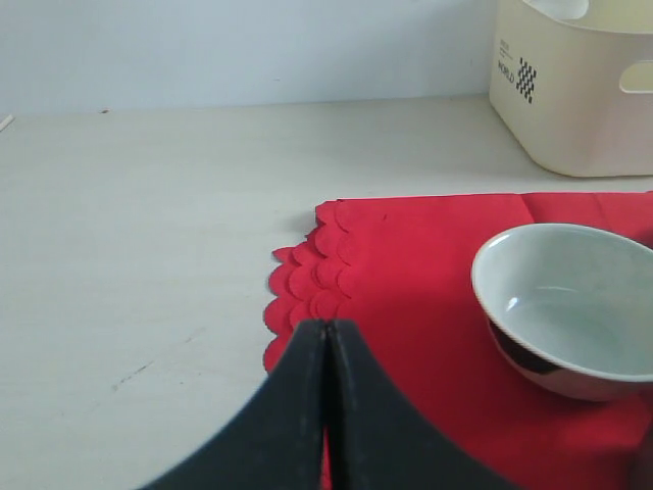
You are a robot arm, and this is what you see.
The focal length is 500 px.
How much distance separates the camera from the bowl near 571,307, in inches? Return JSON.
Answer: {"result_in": 12.8}
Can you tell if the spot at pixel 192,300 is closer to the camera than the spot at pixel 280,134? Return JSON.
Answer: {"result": true}
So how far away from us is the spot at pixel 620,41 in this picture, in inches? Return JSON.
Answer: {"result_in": 15.6}
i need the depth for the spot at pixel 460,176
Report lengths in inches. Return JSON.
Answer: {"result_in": 19.9}
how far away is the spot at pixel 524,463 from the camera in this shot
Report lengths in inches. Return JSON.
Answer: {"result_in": 10.0}
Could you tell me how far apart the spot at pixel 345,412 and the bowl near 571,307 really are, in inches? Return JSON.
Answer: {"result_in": 11.6}
